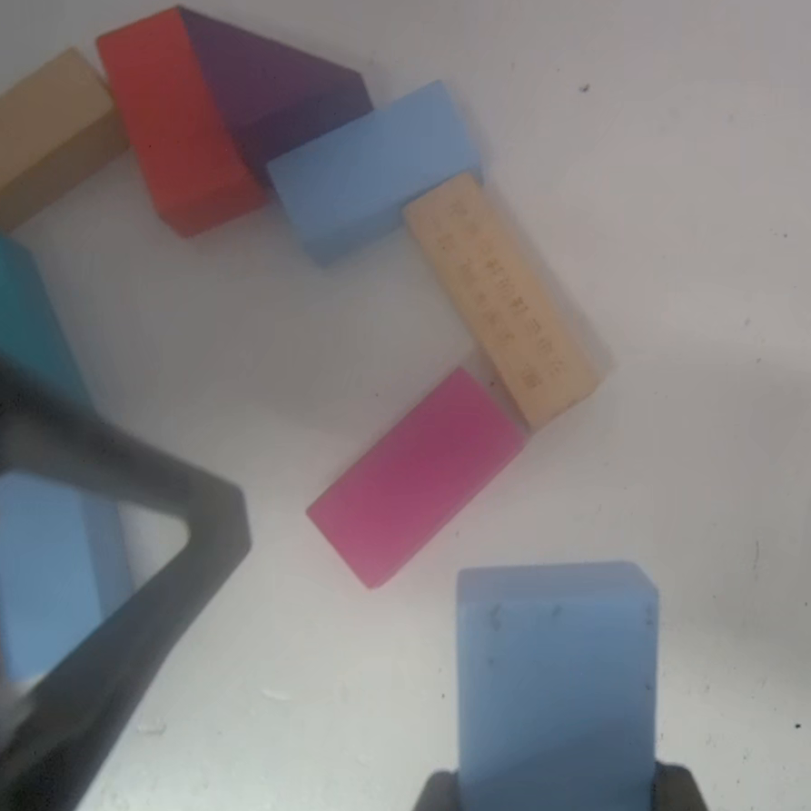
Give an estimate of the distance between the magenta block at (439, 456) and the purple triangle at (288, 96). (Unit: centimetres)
About 10.2 centimetres.
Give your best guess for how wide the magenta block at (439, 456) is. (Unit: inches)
It measures about 1.1 inches.
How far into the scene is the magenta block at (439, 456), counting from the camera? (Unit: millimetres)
Close to 167 millimetres.
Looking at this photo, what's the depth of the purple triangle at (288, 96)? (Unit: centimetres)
About 16.9 centimetres from the camera.
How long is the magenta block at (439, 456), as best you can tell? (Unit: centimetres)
Probably 5.7 centimetres.
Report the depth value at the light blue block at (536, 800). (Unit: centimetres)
It's about 7.8 centimetres away.
